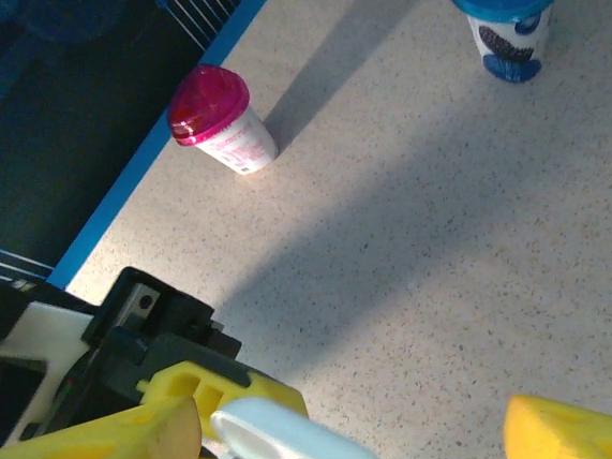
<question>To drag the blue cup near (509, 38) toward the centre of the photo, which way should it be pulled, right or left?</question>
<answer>left</answer>
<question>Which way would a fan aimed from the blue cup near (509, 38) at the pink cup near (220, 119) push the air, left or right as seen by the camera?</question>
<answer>left</answer>
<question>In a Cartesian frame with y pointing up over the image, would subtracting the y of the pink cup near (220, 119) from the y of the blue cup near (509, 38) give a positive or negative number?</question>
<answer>positive</answer>
